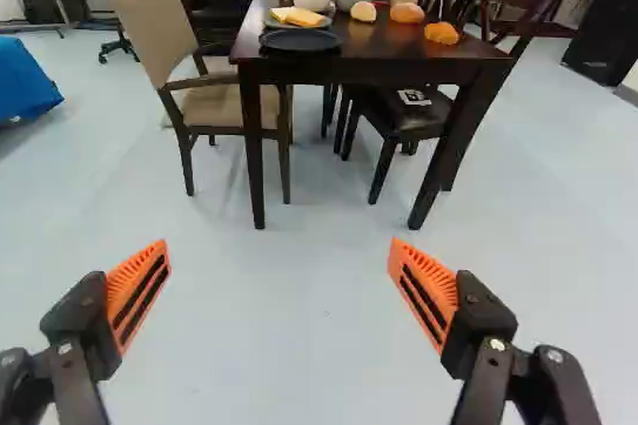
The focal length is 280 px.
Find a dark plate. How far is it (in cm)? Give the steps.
Position in the image: (293, 39)
Edge pixels: (260, 40), (340, 40)
Apparent size = 340 - 260 = 80 px
Real size ≈ 23.1 cm
Distance = focal length * real size / apparent size = 280 * 23.1 / 80 = 80.8 cm
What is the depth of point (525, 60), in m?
2.926
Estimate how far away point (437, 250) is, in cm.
109.7
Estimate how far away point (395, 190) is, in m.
1.335
